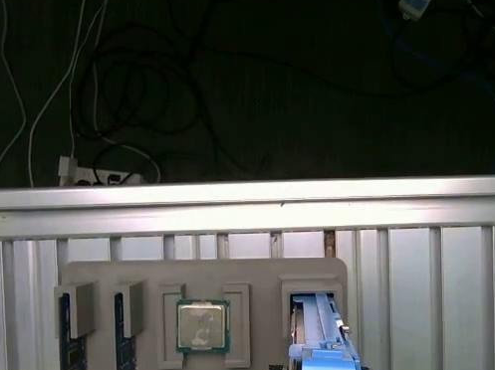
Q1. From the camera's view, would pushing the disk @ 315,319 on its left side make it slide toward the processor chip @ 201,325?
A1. No

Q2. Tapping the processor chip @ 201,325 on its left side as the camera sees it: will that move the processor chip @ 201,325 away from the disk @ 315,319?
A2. No

